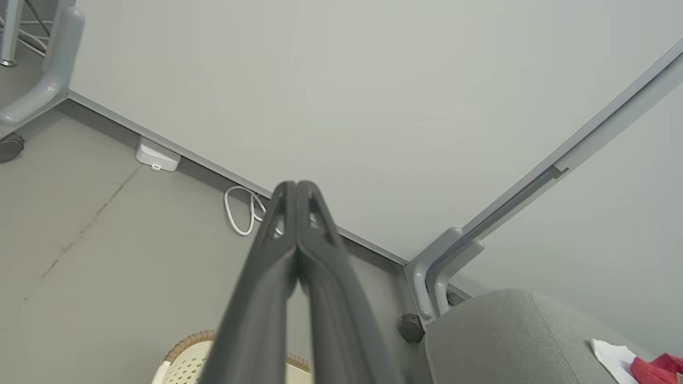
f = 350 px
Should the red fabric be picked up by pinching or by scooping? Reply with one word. Pinching
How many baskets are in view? There is one basket in view.
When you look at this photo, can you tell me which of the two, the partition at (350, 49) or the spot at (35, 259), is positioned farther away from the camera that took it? partition at (350, 49)
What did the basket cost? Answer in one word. Unknown
